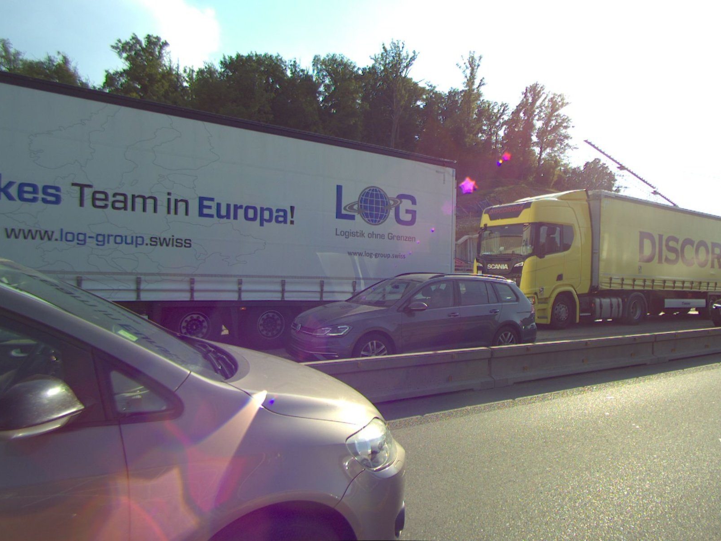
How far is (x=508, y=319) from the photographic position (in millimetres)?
7444

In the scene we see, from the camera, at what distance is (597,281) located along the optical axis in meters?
13.1

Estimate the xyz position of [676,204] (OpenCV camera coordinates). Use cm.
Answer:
(1155, -230, 1554)

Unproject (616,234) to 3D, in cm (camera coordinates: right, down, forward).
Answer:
(816, -109, 1363)

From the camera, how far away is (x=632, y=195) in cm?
1406

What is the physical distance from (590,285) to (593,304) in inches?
45.6

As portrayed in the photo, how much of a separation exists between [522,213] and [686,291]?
986cm

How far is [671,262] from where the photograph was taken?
15328 millimetres

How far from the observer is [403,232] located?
31.6ft

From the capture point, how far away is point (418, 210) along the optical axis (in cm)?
983

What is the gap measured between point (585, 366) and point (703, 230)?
1441cm

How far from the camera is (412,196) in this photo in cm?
973

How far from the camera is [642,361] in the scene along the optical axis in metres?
7.42

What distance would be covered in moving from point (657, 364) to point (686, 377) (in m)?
0.86

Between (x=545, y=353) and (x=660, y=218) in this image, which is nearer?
(x=545, y=353)

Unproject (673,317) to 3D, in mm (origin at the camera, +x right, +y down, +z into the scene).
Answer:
(11660, 1672, 15836)

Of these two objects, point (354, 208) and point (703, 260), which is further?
point (703, 260)

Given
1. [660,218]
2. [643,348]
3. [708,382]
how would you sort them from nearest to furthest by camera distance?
[708,382] < [643,348] < [660,218]

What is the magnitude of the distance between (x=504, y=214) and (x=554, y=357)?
682cm

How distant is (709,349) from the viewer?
8841 millimetres

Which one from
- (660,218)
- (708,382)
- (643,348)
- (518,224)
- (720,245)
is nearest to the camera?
(708,382)

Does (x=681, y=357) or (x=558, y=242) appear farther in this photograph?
(x=558, y=242)

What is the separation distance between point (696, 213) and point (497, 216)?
9429mm
